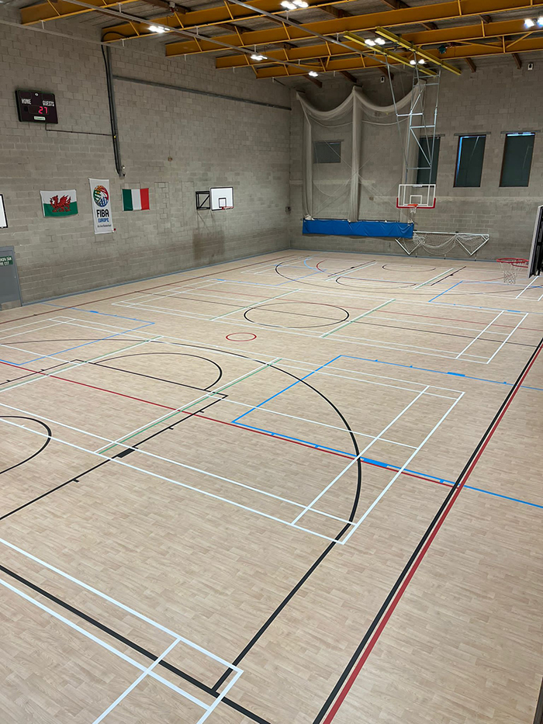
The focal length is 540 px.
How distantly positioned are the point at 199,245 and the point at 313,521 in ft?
47.0

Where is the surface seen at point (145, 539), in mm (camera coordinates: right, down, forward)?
(-1046, 1474, 4512)

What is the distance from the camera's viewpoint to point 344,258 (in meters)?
20.3

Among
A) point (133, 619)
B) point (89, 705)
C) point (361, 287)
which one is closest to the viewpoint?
point (89, 705)

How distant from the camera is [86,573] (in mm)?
4129

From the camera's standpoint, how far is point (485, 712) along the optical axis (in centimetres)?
300

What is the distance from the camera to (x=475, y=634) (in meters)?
3.52

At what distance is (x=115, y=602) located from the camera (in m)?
3.84

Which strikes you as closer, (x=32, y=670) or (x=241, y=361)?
(x=32, y=670)

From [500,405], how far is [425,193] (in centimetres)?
1430

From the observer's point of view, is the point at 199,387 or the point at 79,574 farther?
the point at 199,387

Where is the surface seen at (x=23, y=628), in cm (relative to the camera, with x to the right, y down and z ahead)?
(-165, 178, 362)

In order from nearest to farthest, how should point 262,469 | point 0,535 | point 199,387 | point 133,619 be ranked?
1. point 133,619
2. point 0,535
3. point 262,469
4. point 199,387

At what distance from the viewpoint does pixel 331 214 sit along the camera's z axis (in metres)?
21.7

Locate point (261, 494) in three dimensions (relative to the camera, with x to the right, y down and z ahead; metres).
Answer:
(-0.09, 1.25, 5.12)

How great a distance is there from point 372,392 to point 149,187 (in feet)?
35.5

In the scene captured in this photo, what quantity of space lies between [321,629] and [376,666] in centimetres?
43

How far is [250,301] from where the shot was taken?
13.0 m

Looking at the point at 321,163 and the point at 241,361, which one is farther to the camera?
the point at 321,163

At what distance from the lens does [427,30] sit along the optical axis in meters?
14.5

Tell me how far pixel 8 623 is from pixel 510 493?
4291 millimetres

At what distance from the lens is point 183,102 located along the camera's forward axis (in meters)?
16.2

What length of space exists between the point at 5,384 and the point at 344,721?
6683 mm
